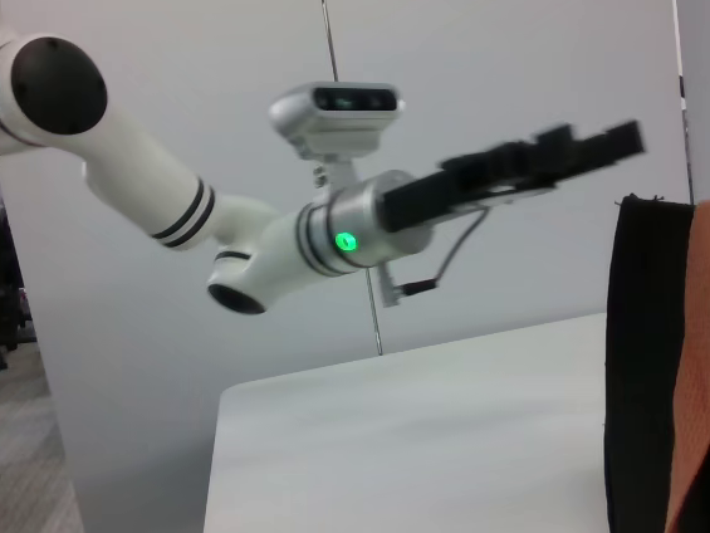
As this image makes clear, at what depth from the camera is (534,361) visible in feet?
2.589

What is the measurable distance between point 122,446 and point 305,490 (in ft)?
1.369

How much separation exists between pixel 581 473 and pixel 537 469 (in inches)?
1.25

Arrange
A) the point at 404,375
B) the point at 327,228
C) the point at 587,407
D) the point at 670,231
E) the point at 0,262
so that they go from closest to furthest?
the point at 670,231, the point at 327,228, the point at 587,407, the point at 404,375, the point at 0,262

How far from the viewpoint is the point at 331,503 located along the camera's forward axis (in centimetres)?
54.3

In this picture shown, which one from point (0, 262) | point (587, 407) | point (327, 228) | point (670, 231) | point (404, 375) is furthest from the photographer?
point (0, 262)

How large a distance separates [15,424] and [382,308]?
2391mm

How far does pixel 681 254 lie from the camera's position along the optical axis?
1.047 feet

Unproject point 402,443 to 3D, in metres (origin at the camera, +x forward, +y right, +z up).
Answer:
(0.629, 0.040, -0.147)

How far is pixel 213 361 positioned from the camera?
2.966 ft

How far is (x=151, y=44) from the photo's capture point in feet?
2.772

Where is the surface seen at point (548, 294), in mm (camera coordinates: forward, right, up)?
(930, 238, -35)

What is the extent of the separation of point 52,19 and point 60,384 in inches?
15.97

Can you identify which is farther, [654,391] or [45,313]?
[45,313]

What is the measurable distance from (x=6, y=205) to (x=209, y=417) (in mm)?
331

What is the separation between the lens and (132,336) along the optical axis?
0.893m

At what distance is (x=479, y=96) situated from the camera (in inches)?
34.88

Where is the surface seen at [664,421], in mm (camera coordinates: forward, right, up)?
(328, 134, -67)

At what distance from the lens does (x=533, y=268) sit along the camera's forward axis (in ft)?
3.030

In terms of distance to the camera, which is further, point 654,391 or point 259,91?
point 259,91

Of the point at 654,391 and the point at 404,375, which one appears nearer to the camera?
the point at 654,391

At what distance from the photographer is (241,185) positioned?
877mm

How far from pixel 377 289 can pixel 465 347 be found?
0.126 m
